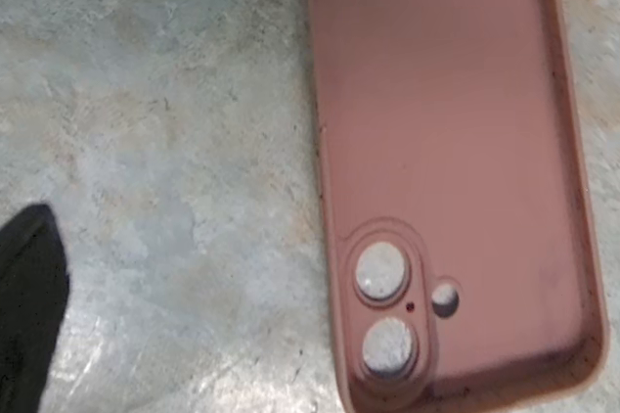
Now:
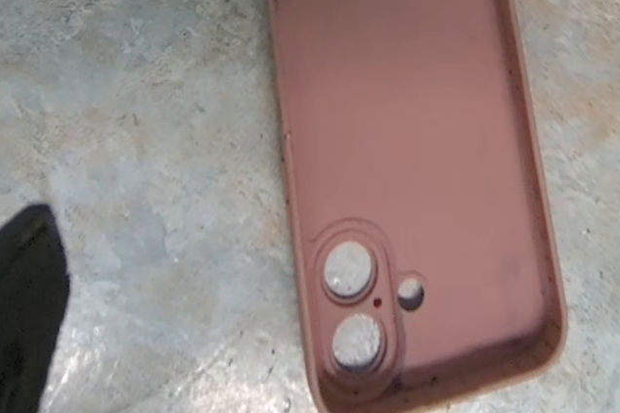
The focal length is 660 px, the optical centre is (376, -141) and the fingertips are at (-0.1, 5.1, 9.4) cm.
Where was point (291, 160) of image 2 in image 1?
[326, 155]
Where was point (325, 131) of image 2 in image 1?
[361, 127]
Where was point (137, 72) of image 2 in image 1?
[170, 56]
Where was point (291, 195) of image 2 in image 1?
[325, 191]
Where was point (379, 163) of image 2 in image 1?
[416, 163]
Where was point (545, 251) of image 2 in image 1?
[586, 262]
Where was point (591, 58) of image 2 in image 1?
out of view
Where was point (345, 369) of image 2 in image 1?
[375, 374]
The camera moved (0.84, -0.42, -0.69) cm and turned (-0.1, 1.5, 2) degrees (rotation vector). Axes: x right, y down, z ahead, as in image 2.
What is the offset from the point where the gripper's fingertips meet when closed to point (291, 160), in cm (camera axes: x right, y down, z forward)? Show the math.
In image 1: (326, 155)
Lens distortion: small
Corrected for the turn = (326, 155) rotated by (0.1, -1.5, -2) degrees = (319, 156)
Disparity in x = 319 - 291 = 28 px
Pixels from centre = 319 - 376 = -57 px
Depth = (focal length * move right - pixels from centre * move ahead) / disparity = (660 * 0.84 - (-57) * (-0.69)) / 28 = (554.4 - 39.33) / 28 = 515.07 / 28 = 18.4 cm
Right of the camera: about -2.3 cm
Down from the camera: about 7.8 cm
From the fingertips = (right, down, depth) - fingertips = (-2.3, 7.8, 18.4) - (-0.1, 5.1, 9.4) = (-2.2, 2.7, 9.0) cm
Between the fingers? no
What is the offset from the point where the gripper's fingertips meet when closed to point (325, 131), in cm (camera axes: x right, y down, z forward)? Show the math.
In image 1: (361, 127)
Lens distortion: small
Corrected for the turn = (361, 127) rotated by (0.1, -1.5, -2) degrees = (353, 127)
Disparity in x = 353 - 325 = 28 px
Pixels from centre = 353 - 376 = -23 px
Depth = (focal length * move right - pixels from centre * move ahead) / disparity = (660 * 0.84 - (-23) * (-0.69)) / 28 = (554.4 - 15.87) / 28 = 538.53 / 28 = 19.2 cm
Right of the camera: about -1.5 cm
Down from the camera: about 7.4 cm
From the fingertips = (right, down, depth) - fingertips = (-1.5, 7.4, 19.2) - (-0.1, 5.1, 9.4) = (-1.4, 2.3, 9.8) cm
Between the fingers? no
